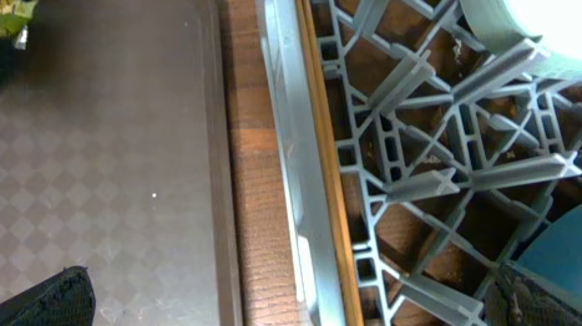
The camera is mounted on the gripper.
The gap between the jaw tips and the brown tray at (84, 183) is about 0.20 m.
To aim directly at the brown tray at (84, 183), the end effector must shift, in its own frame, down.
